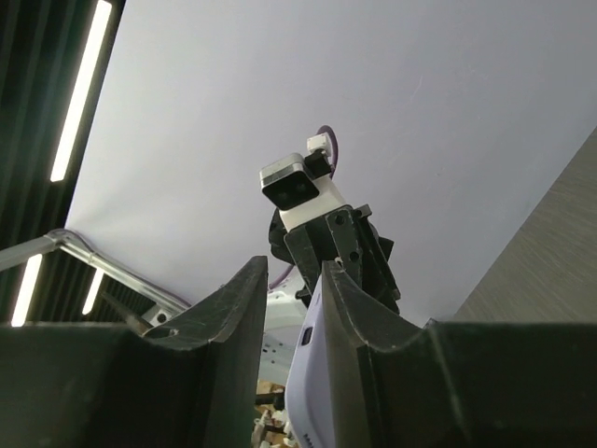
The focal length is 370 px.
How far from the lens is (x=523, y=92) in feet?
2.229

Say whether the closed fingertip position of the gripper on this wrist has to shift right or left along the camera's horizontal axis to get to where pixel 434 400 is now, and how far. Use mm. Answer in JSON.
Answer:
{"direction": "right", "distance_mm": 16}

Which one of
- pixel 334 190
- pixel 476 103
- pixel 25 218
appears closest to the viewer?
pixel 334 190

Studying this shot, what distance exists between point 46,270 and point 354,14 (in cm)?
327.2

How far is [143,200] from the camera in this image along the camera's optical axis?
34.78 inches

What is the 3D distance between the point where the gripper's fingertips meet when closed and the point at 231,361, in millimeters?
74

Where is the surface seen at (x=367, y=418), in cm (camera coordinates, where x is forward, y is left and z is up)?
(6.3, -1.2, -3.4)

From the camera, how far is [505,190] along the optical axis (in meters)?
0.734

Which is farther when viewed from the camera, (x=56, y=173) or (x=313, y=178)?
(x=56, y=173)

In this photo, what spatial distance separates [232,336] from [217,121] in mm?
774

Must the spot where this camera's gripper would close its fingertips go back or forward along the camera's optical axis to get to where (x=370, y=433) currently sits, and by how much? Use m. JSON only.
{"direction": "back", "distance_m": 0.086}

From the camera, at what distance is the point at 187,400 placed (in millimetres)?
57

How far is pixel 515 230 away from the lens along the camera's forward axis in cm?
75.2

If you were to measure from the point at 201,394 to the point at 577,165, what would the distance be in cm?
75.1

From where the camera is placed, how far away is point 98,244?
3.108 ft

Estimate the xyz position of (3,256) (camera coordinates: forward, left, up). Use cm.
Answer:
(76.8, 63.1, -6.9)

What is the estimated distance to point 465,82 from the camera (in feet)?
2.271

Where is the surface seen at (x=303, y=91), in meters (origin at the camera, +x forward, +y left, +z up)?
(0.745, -0.008, 0.269)

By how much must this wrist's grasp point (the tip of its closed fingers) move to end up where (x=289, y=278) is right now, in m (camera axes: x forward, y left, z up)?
(0.336, 0.011, -0.055)

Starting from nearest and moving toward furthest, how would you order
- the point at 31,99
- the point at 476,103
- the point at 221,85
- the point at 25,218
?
the point at 476,103 → the point at 221,85 → the point at 31,99 → the point at 25,218

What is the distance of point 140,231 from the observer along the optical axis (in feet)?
2.990

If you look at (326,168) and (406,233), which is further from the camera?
(406,233)

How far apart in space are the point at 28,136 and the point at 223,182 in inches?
78.00

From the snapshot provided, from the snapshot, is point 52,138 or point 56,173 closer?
point 52,138

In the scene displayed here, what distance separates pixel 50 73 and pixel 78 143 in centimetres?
55.5

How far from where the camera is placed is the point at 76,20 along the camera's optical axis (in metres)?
2.071

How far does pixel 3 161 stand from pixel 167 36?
1.931 m
